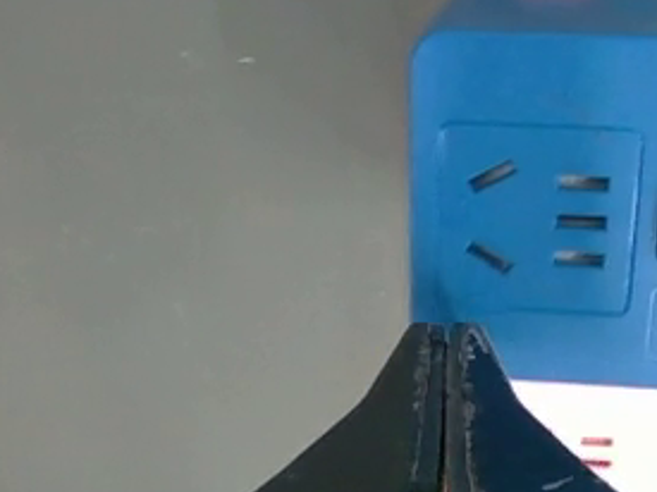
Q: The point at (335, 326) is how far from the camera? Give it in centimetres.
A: 25.0 centimeters.
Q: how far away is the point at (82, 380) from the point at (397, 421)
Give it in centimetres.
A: 17.1 centimeters.
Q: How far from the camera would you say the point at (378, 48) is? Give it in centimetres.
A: 22.3 centimeters.
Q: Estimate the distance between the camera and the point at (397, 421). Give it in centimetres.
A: 10.2 centimeters.
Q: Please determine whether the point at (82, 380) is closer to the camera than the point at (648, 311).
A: No.
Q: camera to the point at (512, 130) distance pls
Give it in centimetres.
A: 13.6 centimeters.
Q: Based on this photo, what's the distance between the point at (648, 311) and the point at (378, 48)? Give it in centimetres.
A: 10.7 centimeters.
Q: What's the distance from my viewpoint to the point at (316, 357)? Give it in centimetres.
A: 25.3 centimeters.
